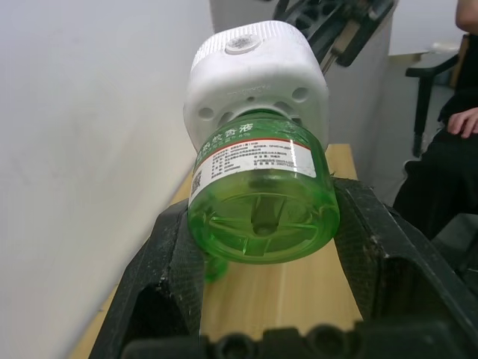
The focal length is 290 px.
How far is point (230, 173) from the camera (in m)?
0.073
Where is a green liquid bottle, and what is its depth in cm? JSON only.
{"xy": [267, 161], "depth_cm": 7.3}
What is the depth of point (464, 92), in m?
0.900
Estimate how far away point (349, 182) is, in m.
0.086
